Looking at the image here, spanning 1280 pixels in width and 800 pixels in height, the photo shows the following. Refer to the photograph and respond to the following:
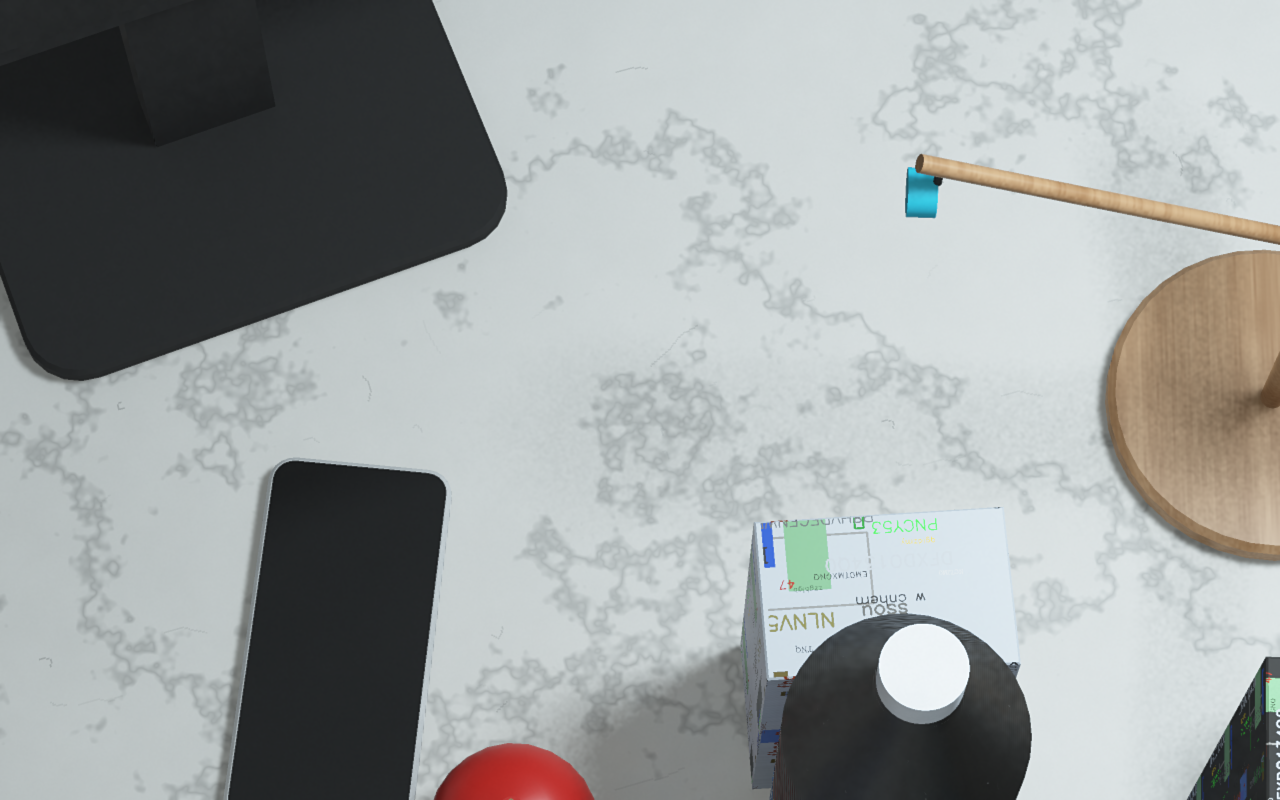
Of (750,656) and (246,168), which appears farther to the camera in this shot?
(246,168)

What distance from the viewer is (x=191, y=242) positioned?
1619 millimetres

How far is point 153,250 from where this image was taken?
161.7 cm

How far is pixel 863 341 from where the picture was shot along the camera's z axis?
1.615 metres

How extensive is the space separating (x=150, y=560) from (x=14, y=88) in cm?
22.6

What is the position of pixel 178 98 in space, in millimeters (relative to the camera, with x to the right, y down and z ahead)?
(-198, -129, 1601)

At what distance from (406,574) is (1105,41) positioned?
39.8 cm

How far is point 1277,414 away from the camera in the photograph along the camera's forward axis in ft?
5.216

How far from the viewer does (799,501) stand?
1.589 m

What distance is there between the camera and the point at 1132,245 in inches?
64.28

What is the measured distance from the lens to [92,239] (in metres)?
1.619

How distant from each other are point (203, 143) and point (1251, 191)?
0.460 m

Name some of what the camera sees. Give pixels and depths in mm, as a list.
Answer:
- bottle (903,717): 1245 mm

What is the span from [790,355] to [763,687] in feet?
0.757

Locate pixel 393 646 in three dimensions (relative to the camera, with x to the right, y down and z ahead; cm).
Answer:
(-10.3, 10.3, 155.6)

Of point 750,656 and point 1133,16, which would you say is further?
point 1133,16

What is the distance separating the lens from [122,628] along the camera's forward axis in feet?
5.138
